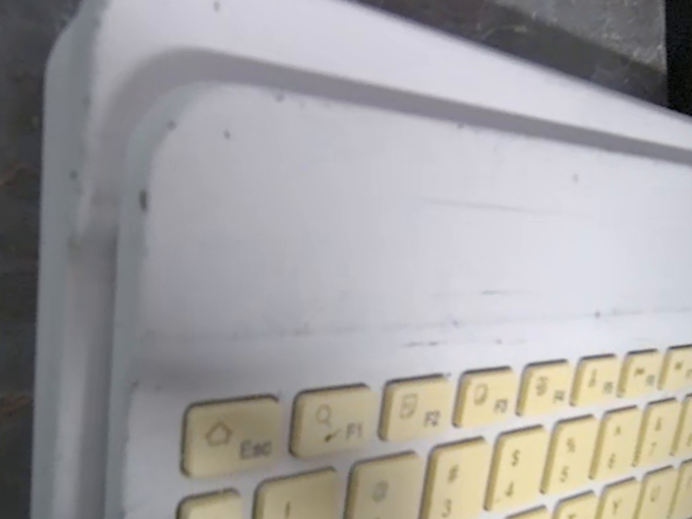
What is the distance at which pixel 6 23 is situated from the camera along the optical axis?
0.096m

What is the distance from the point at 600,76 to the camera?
0.189 meters

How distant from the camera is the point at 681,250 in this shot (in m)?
0.158

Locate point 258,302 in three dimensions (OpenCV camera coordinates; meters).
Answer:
(-0.012, 0.006, 0.090)

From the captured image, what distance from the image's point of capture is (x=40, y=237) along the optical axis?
103 millimetres

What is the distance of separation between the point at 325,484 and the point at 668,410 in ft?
0.338

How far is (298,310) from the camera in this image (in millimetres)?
95

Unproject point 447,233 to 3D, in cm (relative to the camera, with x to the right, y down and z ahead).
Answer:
(1.5, -0.3, 11.1)

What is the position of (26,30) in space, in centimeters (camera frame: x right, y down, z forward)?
(-4.7, -3.1, 9.8)

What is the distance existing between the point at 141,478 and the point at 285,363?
0.080 feet

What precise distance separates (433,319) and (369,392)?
0.62 inches

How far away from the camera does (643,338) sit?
0.509 ft

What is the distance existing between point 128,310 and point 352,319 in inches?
1.34

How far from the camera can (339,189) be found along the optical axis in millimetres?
96

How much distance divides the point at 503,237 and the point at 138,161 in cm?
6.5

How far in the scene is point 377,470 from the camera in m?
0.110

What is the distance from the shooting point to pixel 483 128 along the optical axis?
113 millimetres
